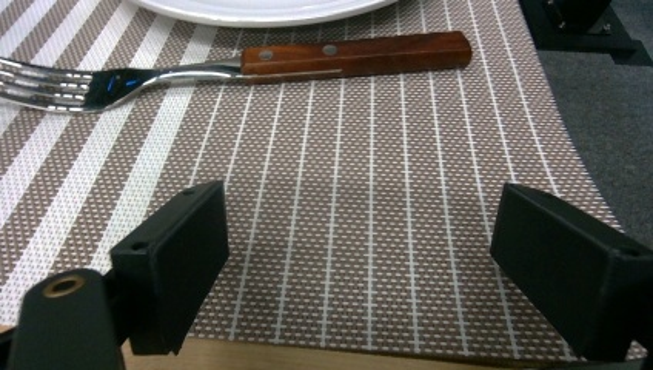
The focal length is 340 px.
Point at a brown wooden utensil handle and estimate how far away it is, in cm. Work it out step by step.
Position in the image: (411, 53)
Edge pixels: (242, 66), (470, 48)
Size in pixels = √((470 − 242)² + (66 − 48)²) = 229 px
Real size ≈ 9.6 cm
Depth = focal length × real size ÷ size in pixels = 340 × 9.6 ÷ 229 = 14.3 cm
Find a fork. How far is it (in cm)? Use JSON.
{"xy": [42, 88], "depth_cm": 13.7}
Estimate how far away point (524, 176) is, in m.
0.120
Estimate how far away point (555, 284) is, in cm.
7.1
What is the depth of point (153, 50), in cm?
15.5
